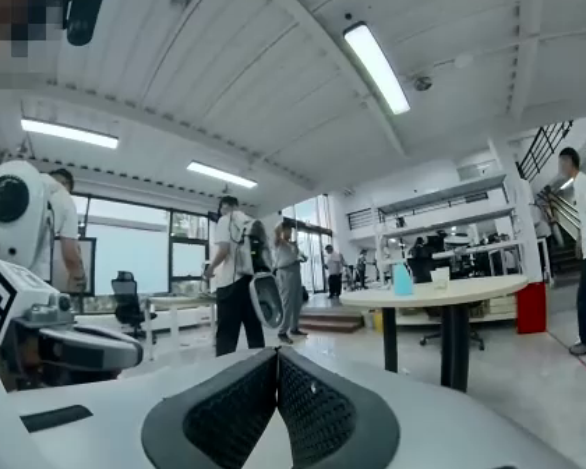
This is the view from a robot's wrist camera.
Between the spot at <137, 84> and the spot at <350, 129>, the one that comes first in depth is the spot at <137, 84>.
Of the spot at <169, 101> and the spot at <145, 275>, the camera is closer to the spot at <169, 101>.
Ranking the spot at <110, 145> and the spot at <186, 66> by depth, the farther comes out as the spot at <110, 145>.
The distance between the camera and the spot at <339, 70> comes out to 1.90 metres.
